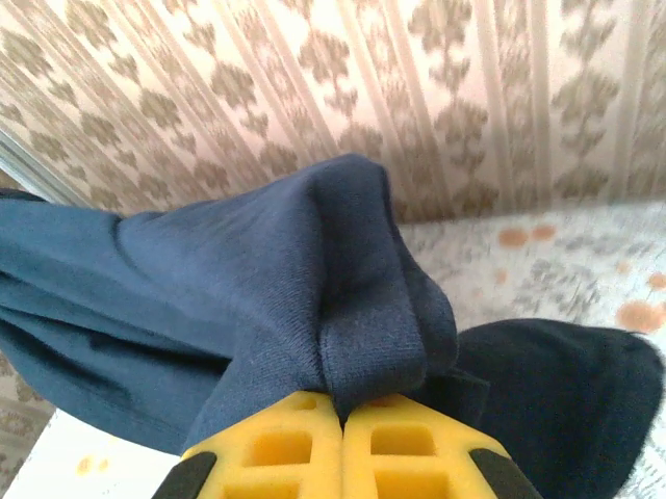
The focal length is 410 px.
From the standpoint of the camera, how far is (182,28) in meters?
0.506

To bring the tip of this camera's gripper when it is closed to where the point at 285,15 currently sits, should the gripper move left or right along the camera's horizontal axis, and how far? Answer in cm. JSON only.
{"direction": "left", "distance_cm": 6.0}

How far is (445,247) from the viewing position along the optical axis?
2.015 ft

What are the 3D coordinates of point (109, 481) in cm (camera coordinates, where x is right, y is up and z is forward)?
(-33.0, -34.0, 58.5)

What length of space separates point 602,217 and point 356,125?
1.169 ft

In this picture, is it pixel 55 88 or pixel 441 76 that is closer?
pixel 441 76

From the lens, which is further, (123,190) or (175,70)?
(123,190)

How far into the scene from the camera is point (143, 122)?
645 mm

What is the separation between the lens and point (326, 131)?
586 millimetres

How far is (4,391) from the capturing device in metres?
0.716

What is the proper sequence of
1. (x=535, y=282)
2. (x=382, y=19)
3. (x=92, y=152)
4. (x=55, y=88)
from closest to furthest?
(x=382, y=19)
(x=535, y=282)
(x=55, y=88)
(x=92, y=152)

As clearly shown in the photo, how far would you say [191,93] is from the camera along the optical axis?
58.1 cm

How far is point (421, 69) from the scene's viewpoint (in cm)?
48.4

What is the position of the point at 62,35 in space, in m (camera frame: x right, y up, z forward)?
(-0.373, 0.292, 0.549)

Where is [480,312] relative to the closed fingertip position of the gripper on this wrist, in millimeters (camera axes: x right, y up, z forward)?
(186, -47, 434)

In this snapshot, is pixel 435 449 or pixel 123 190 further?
pixel 123 190

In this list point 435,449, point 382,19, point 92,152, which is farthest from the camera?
point 92,152

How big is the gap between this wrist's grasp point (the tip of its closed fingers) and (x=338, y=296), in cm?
2.5

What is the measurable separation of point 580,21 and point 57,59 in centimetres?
67.7

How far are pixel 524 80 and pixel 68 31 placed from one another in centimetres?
59.5

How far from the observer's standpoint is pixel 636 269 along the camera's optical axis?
1.581ft

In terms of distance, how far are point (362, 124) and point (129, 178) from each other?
475 mm

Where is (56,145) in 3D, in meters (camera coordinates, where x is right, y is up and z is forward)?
(-0.509, 0.190, 0.731)

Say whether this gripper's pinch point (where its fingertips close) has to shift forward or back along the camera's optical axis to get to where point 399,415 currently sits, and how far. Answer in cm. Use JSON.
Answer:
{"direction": "back", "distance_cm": 1.9}

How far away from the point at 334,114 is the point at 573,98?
29.6 centimetres

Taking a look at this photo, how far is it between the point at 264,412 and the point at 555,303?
50.8cm

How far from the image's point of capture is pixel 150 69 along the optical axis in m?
0.564
